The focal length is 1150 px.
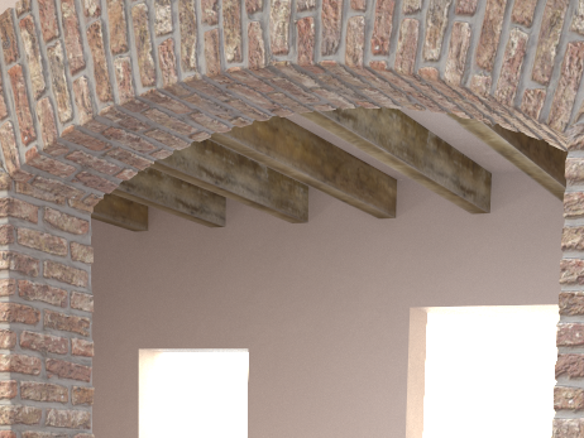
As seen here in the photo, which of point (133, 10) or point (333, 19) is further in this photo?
point (133, 10)

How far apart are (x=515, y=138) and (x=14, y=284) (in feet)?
7.11

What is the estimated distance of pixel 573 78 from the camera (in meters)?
3.01

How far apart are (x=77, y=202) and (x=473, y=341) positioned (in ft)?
18.3

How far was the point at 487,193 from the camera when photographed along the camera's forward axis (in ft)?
20.3

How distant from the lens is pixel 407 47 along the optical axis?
128 inches

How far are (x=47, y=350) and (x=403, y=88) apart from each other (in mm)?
1429

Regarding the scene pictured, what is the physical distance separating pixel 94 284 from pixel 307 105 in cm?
389

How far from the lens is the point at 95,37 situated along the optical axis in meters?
3.78

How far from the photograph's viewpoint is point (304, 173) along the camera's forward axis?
18.5 feet

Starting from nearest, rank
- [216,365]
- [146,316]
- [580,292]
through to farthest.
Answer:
1. [580,292]
2. [146,316]
3. [216,365]

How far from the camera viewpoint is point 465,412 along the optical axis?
30.0 ft

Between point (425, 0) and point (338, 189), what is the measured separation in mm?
2686

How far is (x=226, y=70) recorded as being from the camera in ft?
11.6

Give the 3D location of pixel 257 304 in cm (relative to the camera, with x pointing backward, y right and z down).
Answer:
(-681, -20, 47)

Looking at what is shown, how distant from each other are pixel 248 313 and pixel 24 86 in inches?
123

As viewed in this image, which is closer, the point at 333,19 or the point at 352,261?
the point at 333,19

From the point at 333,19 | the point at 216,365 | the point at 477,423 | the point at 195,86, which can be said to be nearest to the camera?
the point at 333,19

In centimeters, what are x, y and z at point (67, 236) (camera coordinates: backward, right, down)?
(-409, -73, 7)

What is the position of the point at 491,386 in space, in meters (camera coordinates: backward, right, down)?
(-9.08, 1.54, 1.23)

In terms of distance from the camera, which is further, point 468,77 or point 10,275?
point 10,275

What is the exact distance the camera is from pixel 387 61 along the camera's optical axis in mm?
3283

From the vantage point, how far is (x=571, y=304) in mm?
2893
